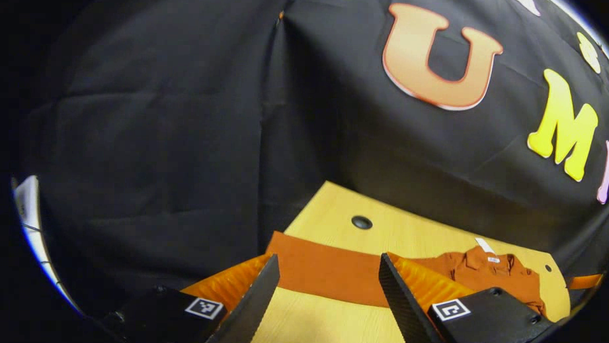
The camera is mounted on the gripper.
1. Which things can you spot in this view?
gripper fingers, brown garment, wooden table, black curtain, colorful letters
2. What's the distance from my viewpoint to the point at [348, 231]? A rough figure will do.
Roughly 41 centimetres.
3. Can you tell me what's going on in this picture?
An open gripper points toward a light wooden table with a reddish-brown garment lying on it, in front of a black fabric backdrop decorated with colorful letters.
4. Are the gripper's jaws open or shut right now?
The gripper is open, with a clear gap between its two fingers.
